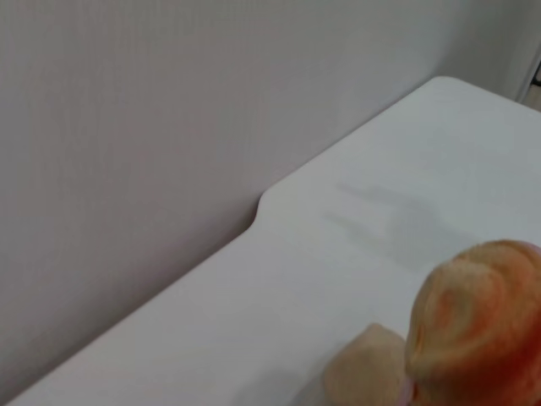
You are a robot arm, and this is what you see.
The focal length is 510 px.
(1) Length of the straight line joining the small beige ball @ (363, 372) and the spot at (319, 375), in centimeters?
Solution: roughly 5.7 cm
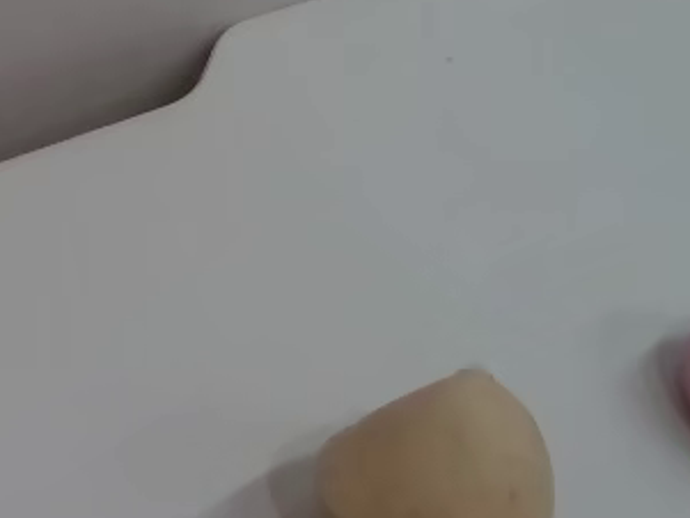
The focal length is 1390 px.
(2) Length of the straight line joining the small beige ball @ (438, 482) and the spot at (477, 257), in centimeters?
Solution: roughly 15.4 cm
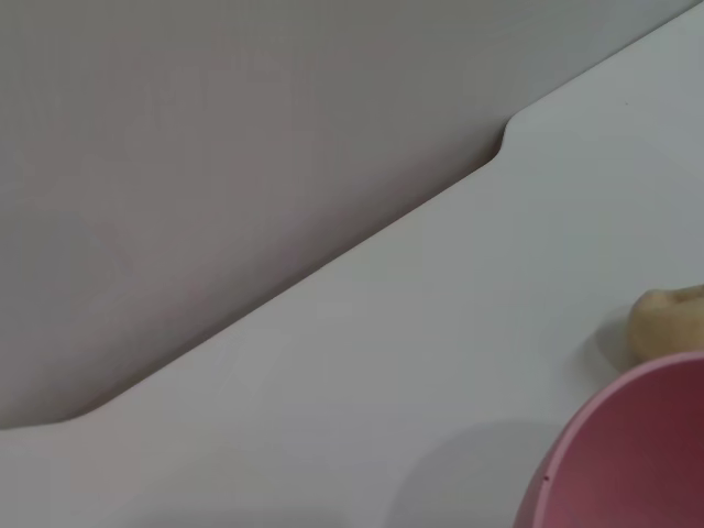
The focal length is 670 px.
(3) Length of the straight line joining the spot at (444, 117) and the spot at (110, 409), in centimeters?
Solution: roughly 27.0 cm
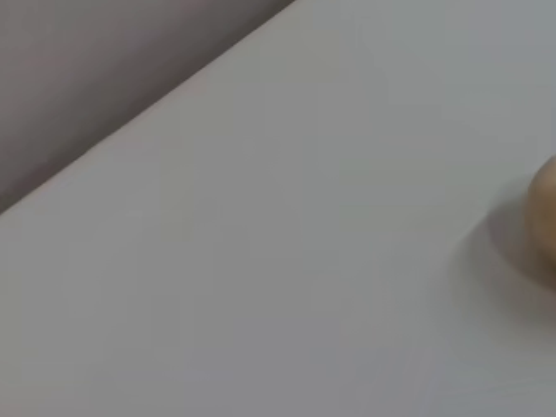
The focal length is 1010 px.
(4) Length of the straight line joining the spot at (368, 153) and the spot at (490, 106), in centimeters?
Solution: roughly 6.1 cm
